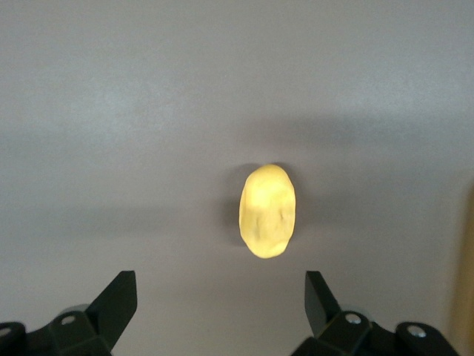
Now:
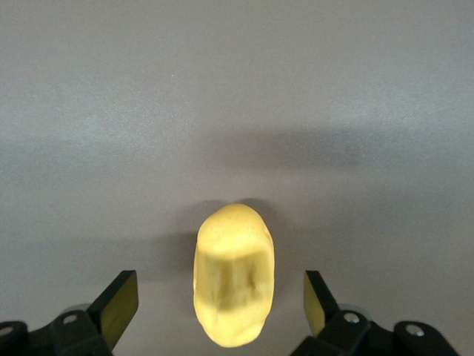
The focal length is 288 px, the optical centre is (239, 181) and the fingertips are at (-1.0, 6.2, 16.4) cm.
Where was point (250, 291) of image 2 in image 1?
[280, 220]
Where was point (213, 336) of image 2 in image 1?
[255, 249]
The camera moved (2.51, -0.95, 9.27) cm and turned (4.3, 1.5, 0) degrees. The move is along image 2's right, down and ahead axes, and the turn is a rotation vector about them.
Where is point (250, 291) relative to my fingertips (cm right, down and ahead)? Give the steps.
Same point in image 1: (280, 220)
Lens distortion: small
With the camera's turn undone = (280, 220) rotated by (-4.3, -1.5, 0) degrees = (273, 242)
Shift in y = 242 - 291 = -49 px
Pixels from centre = 242 - 181 = 61 px
Depth = (focal length · move down - pixels from centre · move ahead) / shift = (288 · (-0.95) - 61 · 9.27) / (-49) = (-273.6 - 565.47) / (-49) = -839.07 / (-49) = 17.1 cm
Right of the camera = (x - centre x) · depth / focal length = (250 - 239) · 17.1 / 288 = 0.7 cm
Down from the camera = (y - centre y) · depth / focal length = (291 - 181) · 17.1 / 288 = 6.5 cm
From the fingertips = (right, down, depth) - fingertips = (0.7, 6.5, 17.1) - (-1.0, 6.2, 16.4) = (1.7, 0.3, 0.7) cm
Would closing now pinch that exact spot? maybe
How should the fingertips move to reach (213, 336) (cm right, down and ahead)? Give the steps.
Same point in image 1: (255, 249)
Lens distortion: small
With the camera's turn undone = (255, 249) rotated by (-4.3, -1.5, 0) degrees = (248, 272)
Shift in y = 272 - 336 = -64 px
Pixels from centre = 272 - 181 = 91 px
Depth = (focal length · move down - pixels from centre · move ahead) / shift = (288 · (-0.95) - 91 · 9.27) / (-64) = (-273.6 - 843.57) / (-64) = -1117.17 / (-64) = 17.5 cm
Right of the camera = (x - centre x) · depth / focal length = (213 - 239) · 17.5 / 288 = -1.6 cm
Down from the camera = (y - centre y) · depth / focal length = (336 - 181) · 17.5 / 288 = 9.4 cm
From the fingertips = (right, down, depth) - fingertips = (-1.6, 9.4, 17.5) - (-1.0, 6.2, 16.4) = (-0.6, 3.2, 1.1) cm
Would closing now pinch that exact spot? no
